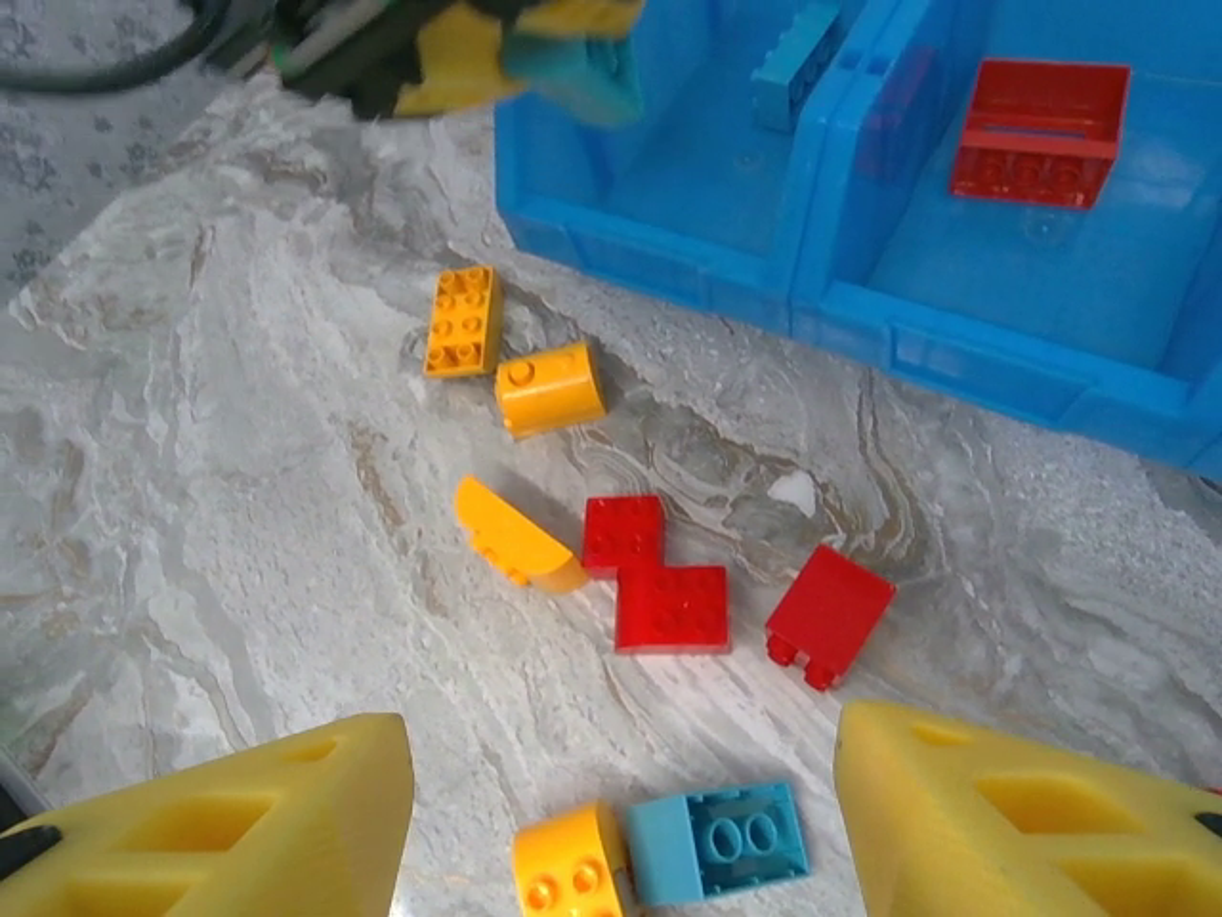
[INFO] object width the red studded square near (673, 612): 44 mm.
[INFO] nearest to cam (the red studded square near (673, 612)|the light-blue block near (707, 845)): The light-blue block.
